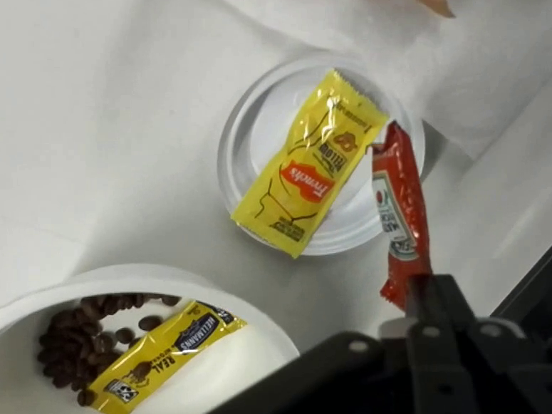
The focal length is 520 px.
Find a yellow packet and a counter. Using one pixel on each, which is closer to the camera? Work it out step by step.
Yellow packet: pixel (162, 361), depth ≈ 26.0 cm
Counter: pixel (8, 120), depth ≈ 20.4 cm
Compare the depths: 20.4 < 26.0
Answer: counter
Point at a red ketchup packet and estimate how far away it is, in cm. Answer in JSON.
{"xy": [400, 204], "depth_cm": 17.1}
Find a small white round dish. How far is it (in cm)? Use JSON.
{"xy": [244, 127], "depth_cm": 21.8}
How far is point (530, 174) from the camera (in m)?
0.280
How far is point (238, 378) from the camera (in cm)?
28.6
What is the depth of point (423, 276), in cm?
16.3
